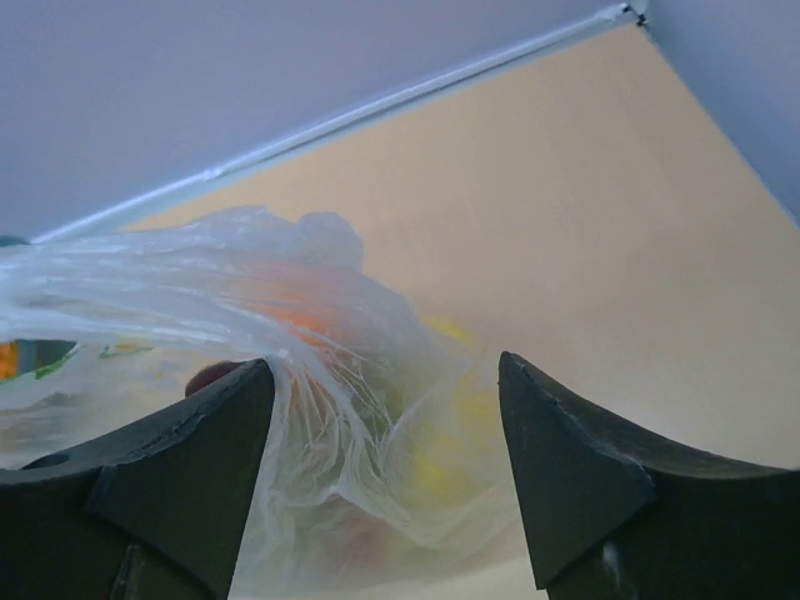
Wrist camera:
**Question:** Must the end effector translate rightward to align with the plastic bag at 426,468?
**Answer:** Yes.

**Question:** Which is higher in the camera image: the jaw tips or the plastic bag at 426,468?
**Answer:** The jaw tips.

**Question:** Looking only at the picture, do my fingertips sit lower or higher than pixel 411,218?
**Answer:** Lower.

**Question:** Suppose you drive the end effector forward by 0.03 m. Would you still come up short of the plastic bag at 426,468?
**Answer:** Yes.

